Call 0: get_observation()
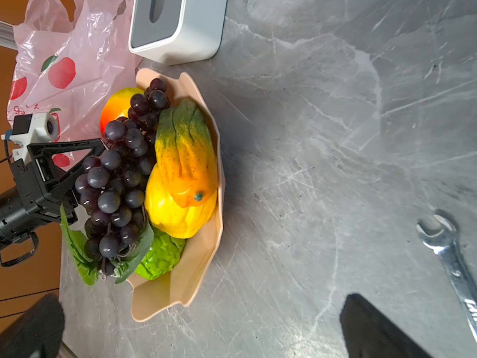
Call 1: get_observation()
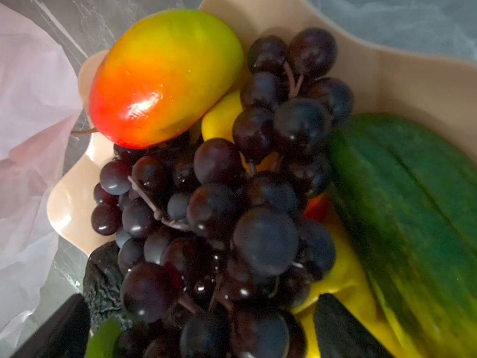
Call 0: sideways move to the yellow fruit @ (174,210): 0.027 m left.
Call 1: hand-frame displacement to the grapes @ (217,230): 0.003 m right, 0.025 m up, 0.009 m forward.
